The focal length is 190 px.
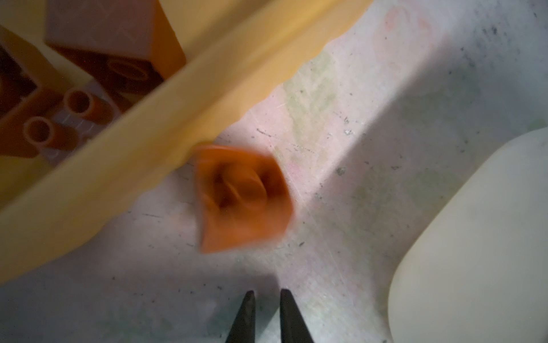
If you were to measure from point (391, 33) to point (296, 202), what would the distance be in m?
0.10

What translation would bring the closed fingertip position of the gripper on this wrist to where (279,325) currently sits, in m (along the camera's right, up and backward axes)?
(0.007, -0.016, -0.004)

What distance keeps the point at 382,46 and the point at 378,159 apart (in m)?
0.06

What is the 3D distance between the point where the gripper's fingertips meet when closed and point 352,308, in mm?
48

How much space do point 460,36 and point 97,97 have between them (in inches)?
7.07

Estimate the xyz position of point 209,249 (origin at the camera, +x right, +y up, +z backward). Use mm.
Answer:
(-28, -30, -93)

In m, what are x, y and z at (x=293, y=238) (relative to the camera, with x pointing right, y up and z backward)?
(0.013, -0.026, -0.099)

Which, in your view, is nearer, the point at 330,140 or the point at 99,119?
the point at 99,119

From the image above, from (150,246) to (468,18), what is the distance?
205 mm

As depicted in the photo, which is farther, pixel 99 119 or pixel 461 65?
pixel 461 65

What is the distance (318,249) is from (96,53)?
0.375 ft

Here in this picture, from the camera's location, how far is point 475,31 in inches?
4.29

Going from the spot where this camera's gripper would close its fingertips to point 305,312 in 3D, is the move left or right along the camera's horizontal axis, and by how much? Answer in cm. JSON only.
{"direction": "right", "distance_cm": 2.0}

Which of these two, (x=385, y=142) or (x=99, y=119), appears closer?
(x=99, y=119)

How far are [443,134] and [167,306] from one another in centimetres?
16.9

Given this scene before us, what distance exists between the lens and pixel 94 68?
2.65 inches

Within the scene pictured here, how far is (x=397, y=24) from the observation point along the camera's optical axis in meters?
0.10

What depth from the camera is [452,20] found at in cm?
10.7

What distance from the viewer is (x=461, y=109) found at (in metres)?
0.11

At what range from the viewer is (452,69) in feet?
0.35

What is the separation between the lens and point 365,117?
0.10 meters

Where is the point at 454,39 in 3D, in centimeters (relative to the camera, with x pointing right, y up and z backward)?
(10.4, 7.5, -10.8)

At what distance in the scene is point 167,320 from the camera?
0.09 meters

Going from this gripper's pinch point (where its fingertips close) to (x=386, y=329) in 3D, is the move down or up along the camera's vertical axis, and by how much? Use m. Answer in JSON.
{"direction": "down", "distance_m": 0.023}

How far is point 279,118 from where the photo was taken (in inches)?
3.85
